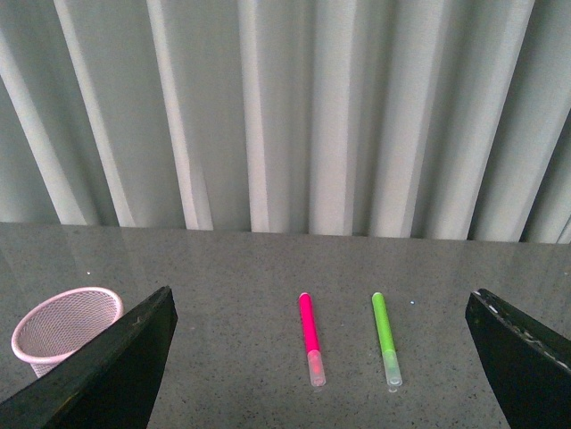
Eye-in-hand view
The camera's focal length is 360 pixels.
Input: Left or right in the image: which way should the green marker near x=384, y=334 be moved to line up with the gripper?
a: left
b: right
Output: a: left
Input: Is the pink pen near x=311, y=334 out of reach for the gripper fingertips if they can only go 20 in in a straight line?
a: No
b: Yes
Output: a: No
